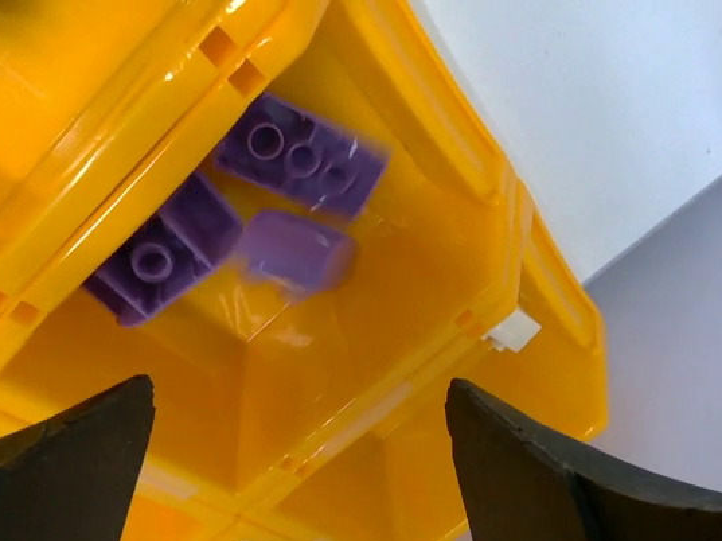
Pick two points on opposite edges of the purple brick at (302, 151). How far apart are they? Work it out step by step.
Actual size ≈ 3.1 cm
Edge pixels: (283, 194), (318, 118)
Apparent size = √((318 − 283)² + (194 − 118)²) = 84 px
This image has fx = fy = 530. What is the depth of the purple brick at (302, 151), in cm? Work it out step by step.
Distance = focal length × actual size / apparent size = 530 × 3.1 / 84 = 19.6 cm
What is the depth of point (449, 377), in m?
0.31
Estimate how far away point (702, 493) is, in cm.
6.8
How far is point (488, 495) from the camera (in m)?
0.11
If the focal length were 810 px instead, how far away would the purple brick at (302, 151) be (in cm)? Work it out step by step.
Distance = focal length × actual size / apparent size = 810 × 3.1 / 84 = 29.9 cm
